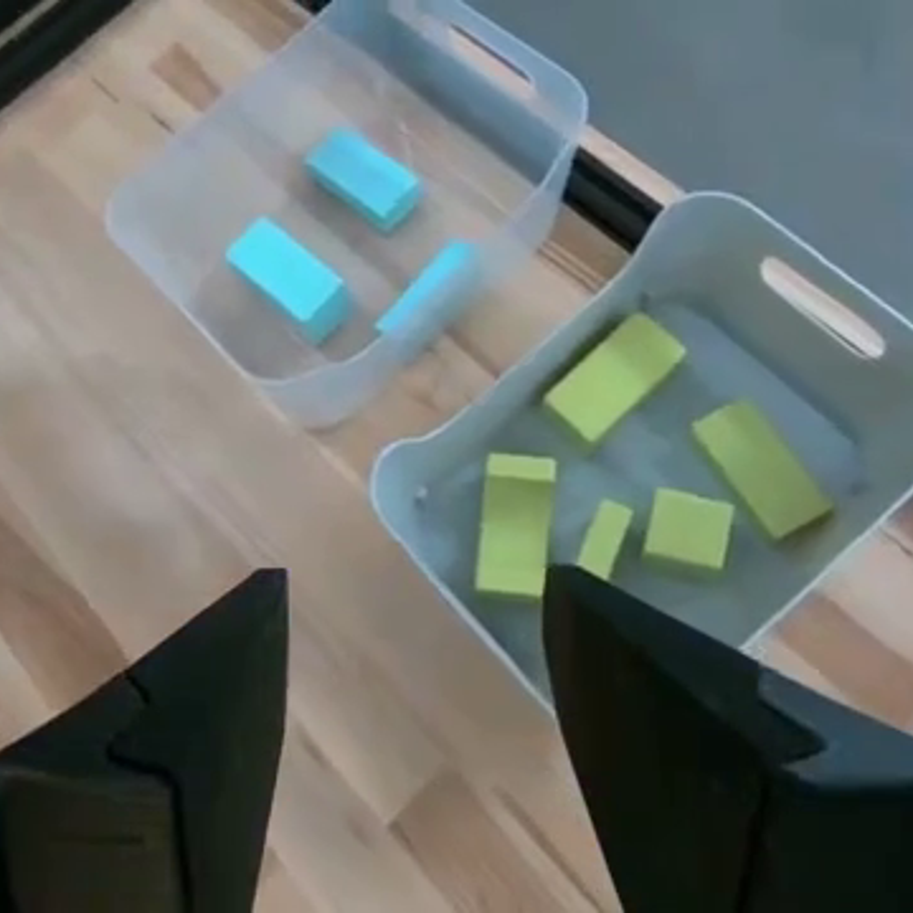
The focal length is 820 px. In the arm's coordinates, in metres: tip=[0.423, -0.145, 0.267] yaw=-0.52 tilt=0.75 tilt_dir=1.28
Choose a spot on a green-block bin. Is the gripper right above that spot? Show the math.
Green-block bin: pixel (840, 434)
Going straight down, the gripper lands at: (500, 723)
Error right in the picture ≈ 0.158 m
Error up in the picture ≈ 0.120 m
Picture right, in the arm's axes = (cos(yaw), sin(yaw)) = (cos(-0.52), sin(-0.52)) = (0.868, -0.497)
Picture up, in the arm's axes = (-sin(yaw), cos(yaw)) = (0.497, 0.868)
Move = error right × picture right + error up × picture up = 0.158 × (0.868, -0.497) + 0.120 × (0.497, 0.868) = (0.197, 0.026) m
Goal = tip + move = (0.423, -0.145) + (0.197, 0.026) = (0.620, -0.119) m
Length of the move = √(0.197² + 0.026²) = 0.199 m
Lined up (within 0.02 m)? 0.199 ≥ 0.02, so no
